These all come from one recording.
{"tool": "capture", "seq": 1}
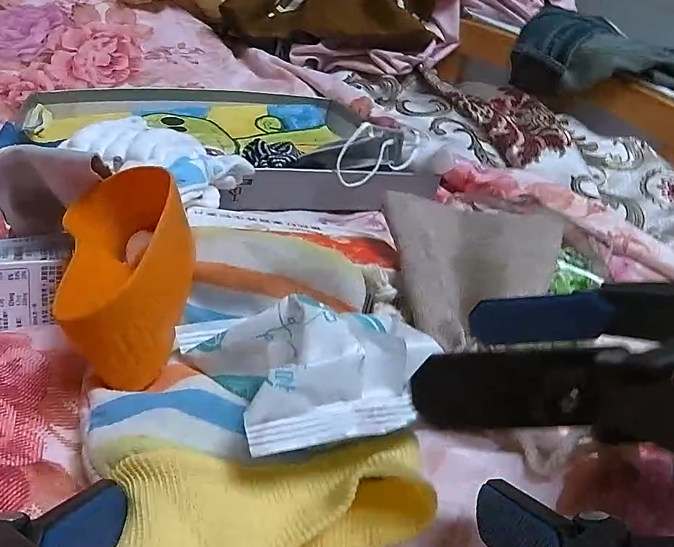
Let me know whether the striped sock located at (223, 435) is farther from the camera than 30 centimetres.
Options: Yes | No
No
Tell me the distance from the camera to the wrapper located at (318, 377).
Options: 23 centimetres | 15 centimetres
15 centimetres
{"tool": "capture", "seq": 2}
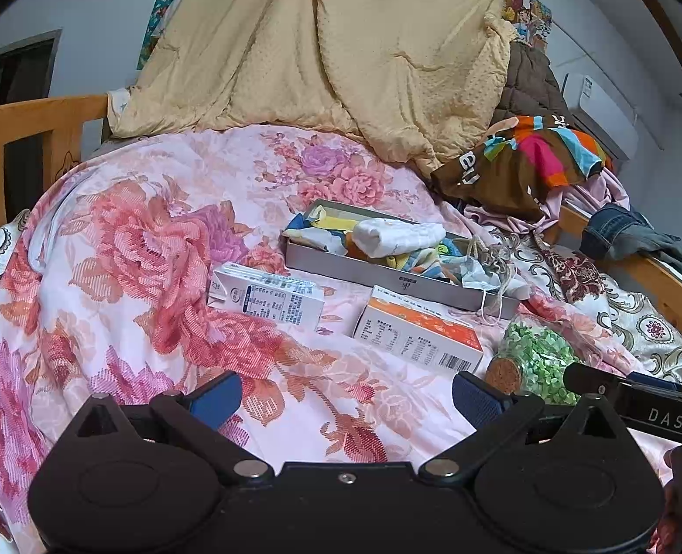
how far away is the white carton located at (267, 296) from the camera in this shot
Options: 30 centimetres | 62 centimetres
30 centimetres
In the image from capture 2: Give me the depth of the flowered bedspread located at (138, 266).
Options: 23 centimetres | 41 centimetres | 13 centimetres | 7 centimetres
23 centimetres
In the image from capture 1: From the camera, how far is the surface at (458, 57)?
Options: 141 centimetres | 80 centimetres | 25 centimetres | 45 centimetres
80 centimetres
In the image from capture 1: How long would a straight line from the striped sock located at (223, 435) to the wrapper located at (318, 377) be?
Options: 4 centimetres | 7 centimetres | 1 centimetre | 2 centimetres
4 centimetres
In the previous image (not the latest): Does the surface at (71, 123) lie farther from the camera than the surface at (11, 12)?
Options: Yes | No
No
